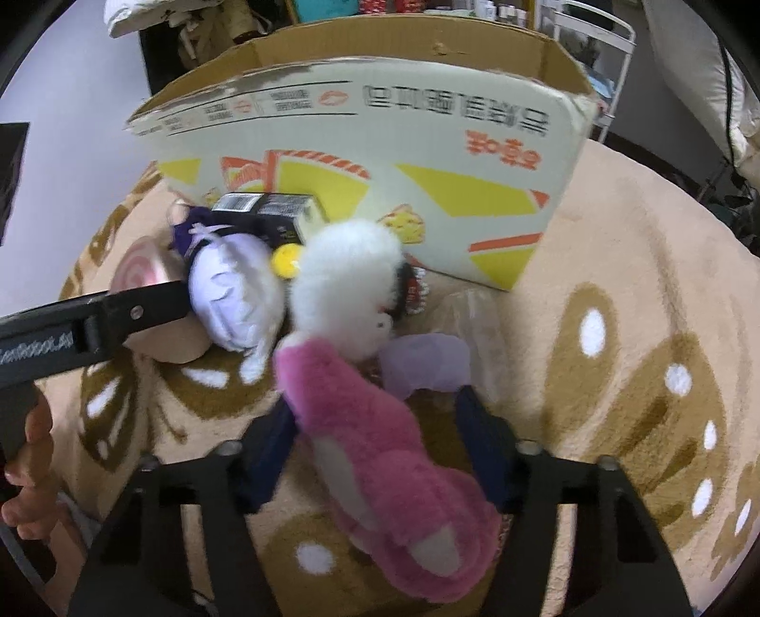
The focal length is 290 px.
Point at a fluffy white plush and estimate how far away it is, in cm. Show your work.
Pixel: (346, 275)
Edges: (294, 278), (397, 298)
Size in pixels = sqrt((397 - 294)^2 + (298 - 278)^2) = 105 px
Actual size: about 4.2 cm
Depth = focal length * actual size / size in pixels = 290 * 4.2 / 105 = 11.6 cm
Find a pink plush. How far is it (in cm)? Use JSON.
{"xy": [380, 450], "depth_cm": 8.4}
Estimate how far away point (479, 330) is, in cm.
14.2
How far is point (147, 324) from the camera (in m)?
0.100
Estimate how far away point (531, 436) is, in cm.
11.8
